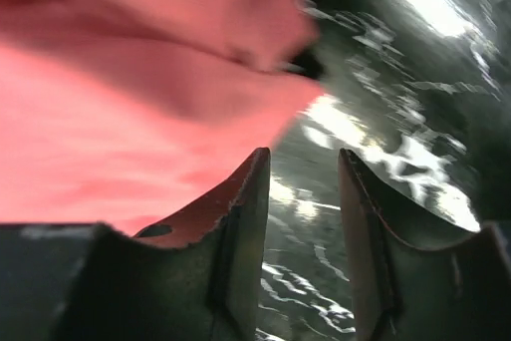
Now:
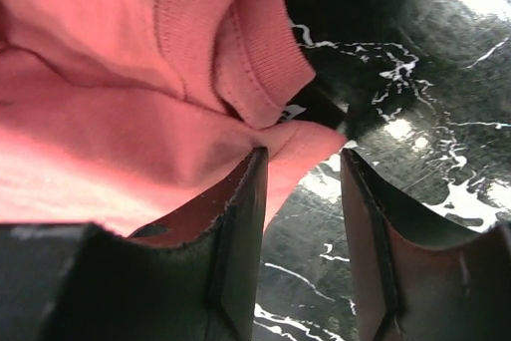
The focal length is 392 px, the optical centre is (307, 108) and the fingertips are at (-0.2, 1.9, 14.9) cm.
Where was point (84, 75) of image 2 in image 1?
[119, 23]
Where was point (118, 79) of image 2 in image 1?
[146, 26]
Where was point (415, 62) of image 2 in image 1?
[381, 29]
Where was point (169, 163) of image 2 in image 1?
[180, 99]
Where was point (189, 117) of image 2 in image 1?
[200, 61]
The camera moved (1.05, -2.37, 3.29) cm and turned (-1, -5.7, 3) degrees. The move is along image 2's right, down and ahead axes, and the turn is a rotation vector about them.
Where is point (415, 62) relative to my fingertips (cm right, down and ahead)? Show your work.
In image 1: (381, 29)
Lens distortion: small
Without the rotation = (381, 29) rotated by (1, 5.7, -3) degrees = (418, 15)
Disparity in y = 15 - 62 = -47 px
Pixels from centre = 15 - 108 = -93 px
Depth = (focal length * move down - pixels from centre * move ahead) / disparity = (392 * (-2.37) - (-93) * 3.29) / (-47) = (-929.04 - (-305.97)) / (-47) = -623.07 / (-47) = 13.3 cm
Right of the camera = (x - centre x) * depth / focal length = (415 - 307) * 13.3 / 392 = 3.7 cm
Down from the camera = (y - centre y) * depth / focal length = (62 - 108) * 13.3 / 392 = -1.6 cm
From the fingertips = (right, down, depth) - fingertips = (3.7, -1.6, 13.3) - (-0.2, 1.9, 14.9) = (3.9, -3.5, -1.6) cm
Between the fingers? no
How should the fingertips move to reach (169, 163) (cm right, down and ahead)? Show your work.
In image 1: (180, 99)
Lens distortion: small
Without the rotation = (180, 99) rotated by (1, 5.7, -3) degrees = (221, 98)
Disparity in y = 98 - 163 = -65 px
Pixels from centre = 98 - 108 = -10 px
Depth = (focal length * move down - pixels from centre * move ahead) / disparity = (392 * (-2.37) - (-10) * 3.29) / (-65) = (-929.04 - (-32.9)) / (-65) = -896.14 / (-65) = 13.8 cm
Right of the camera = (x - centre x) * depth / focal length = (169 - 307) * 13.8 / 392 = -4.9 cm
Down from the camera = (y - centre y) * depth / focal length = (163 - 108) * 13.8 / 392 = 1.9 cm
From the fingertips = (right, down, depth) - fingertips = (-4.9, 1.9, 13.8) - (-0.2, 1.9, 14.9) = (-4.7, 0.0, -1.1) cm
Between the fingers? maybe
